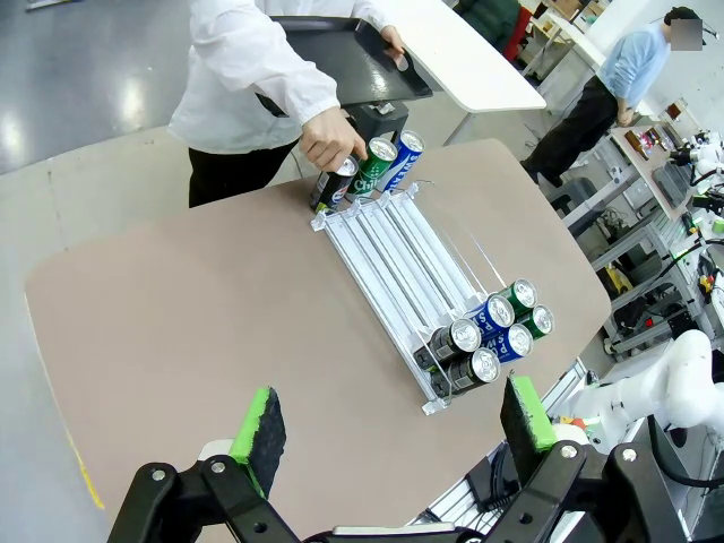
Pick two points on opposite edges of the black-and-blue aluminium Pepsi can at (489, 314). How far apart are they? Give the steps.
Actual size: about 5.0 cm
Opposite edges: (482, 304), (502, 330)
Size in pixels = sqrt((502 - 482)^2 + (330 - 304)^2) = 33 px
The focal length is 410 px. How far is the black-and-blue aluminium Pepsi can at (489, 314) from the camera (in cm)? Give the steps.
Depth = focal length * actual size / size in pixels = 410 * 5.0 / 33 = 62.1 cm
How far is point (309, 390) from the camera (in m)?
0.575
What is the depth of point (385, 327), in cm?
67.0
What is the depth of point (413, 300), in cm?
71.3
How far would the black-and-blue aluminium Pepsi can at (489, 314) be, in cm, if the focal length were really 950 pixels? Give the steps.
Depth = focal length * actual size / size in pixels = 950 * 5.0 / 33 = 143.9 cm
